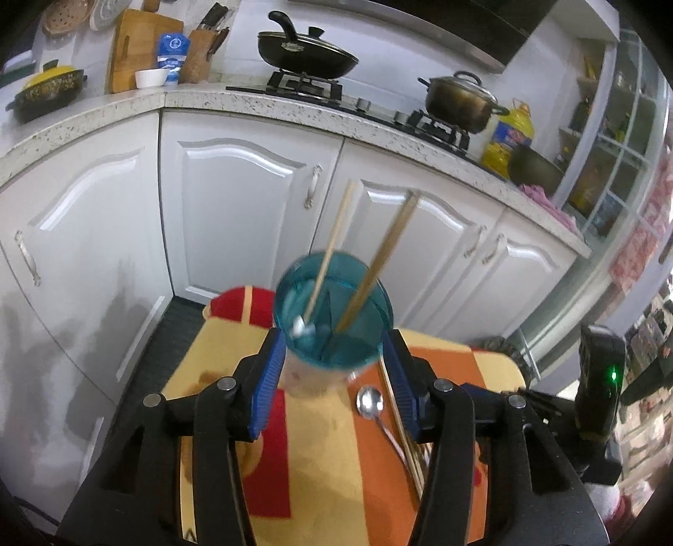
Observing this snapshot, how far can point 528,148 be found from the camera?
0.608 m

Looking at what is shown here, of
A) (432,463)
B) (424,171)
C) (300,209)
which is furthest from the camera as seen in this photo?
(300,209)

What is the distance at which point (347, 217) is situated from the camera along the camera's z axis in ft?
1.981

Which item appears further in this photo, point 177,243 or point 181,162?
point 177,243

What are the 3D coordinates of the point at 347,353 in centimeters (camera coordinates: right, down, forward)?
(1.4, 7.9, 25.1)

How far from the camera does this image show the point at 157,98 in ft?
1.175

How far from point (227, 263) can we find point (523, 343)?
3.787ft

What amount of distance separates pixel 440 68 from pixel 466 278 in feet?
2.782

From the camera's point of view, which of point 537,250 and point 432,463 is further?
point 537,250

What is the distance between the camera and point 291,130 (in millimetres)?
471

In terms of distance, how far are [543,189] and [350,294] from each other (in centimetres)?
84.1

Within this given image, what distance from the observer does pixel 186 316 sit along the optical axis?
82.1cm

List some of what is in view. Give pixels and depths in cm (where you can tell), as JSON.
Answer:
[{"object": "knife block", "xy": [202, 55]}, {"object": "cup", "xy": [332, 319], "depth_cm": 29.1}, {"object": "black wok", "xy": [303, 51]}, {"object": "steel pot", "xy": [459, 101], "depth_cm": 56.0}]

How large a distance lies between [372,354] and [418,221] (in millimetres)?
455

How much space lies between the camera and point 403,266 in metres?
0.691

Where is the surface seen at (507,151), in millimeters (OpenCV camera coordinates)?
(692, -488, 769)

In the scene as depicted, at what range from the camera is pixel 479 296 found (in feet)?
2.456

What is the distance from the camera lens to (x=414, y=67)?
2.454 feet
